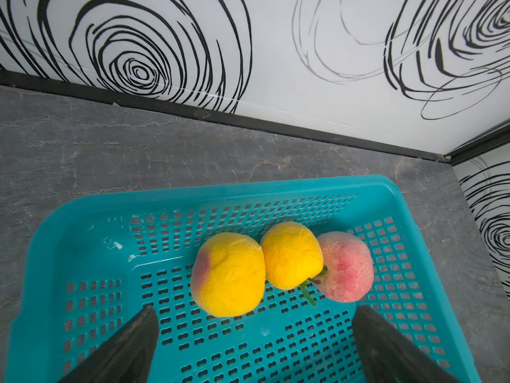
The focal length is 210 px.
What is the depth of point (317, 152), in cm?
38.9
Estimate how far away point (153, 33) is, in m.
0.26
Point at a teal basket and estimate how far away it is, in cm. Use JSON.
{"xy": [113, 249], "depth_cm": 18.7}
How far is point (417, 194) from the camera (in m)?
0.46
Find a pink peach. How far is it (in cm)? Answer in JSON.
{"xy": [346, 281], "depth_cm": 24.0}
